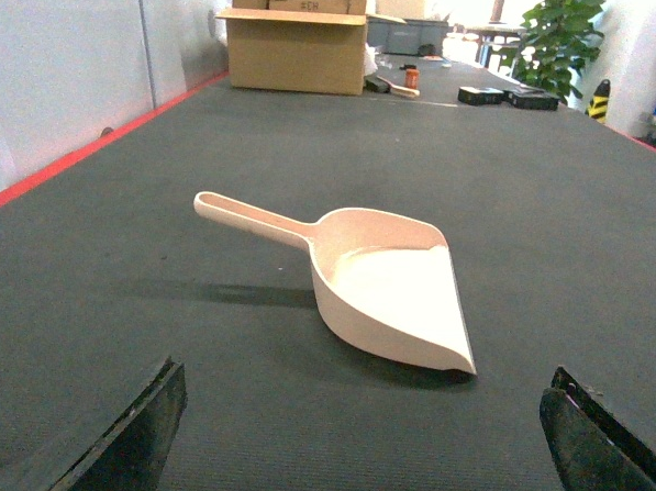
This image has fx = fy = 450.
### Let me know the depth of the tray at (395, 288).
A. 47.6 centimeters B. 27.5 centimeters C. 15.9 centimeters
A

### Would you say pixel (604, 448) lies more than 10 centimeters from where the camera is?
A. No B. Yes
A

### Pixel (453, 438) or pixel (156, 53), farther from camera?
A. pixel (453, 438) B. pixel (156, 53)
B

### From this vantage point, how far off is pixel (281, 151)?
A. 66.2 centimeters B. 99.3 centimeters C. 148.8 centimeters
B

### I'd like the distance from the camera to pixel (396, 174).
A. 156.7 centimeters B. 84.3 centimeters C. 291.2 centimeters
B

